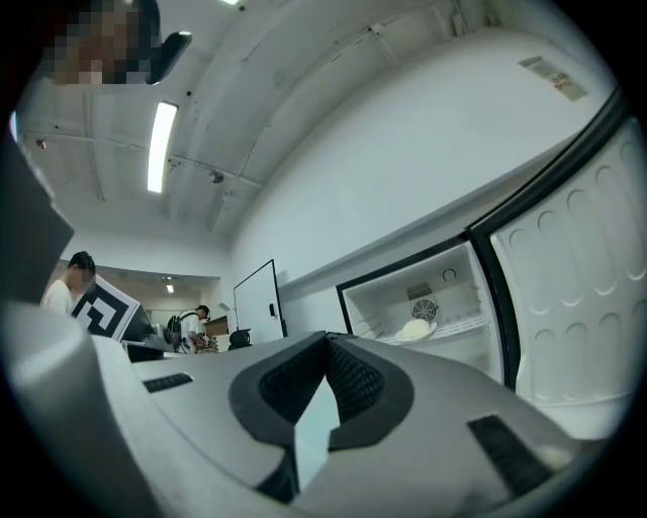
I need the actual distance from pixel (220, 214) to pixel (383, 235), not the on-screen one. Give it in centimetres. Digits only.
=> 289
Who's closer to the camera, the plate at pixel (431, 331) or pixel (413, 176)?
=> plate at pixel (431, 331)
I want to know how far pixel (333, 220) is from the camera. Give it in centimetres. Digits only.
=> 115
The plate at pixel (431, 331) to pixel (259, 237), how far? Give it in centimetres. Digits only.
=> 208
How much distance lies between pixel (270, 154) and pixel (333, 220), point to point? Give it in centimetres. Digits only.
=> 141
